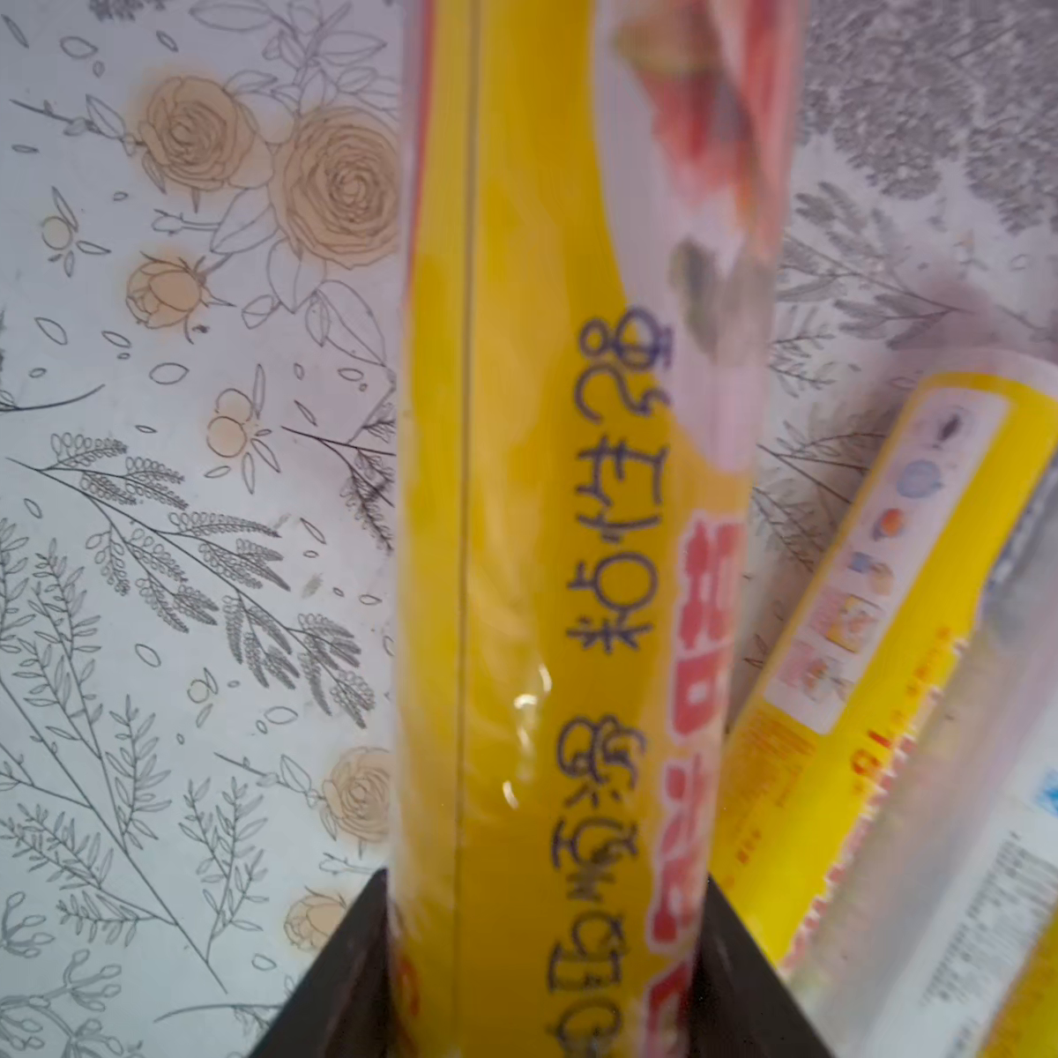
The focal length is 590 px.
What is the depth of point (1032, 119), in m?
0.17
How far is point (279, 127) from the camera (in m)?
0.15
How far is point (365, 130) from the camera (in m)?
0.16
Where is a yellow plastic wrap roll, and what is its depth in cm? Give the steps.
Pixel: (545, 548)
Endpoints: (400, 514), (746, 539)
Apparent span = √((746 − 400)² + (539 − 514)²) = 347 px
Physical span ≈ 3.4 cm
Distance from the camera = focal length × physical span ÷ apparent span = 590 × 3.4 ÷ 347 = 5.8 cm
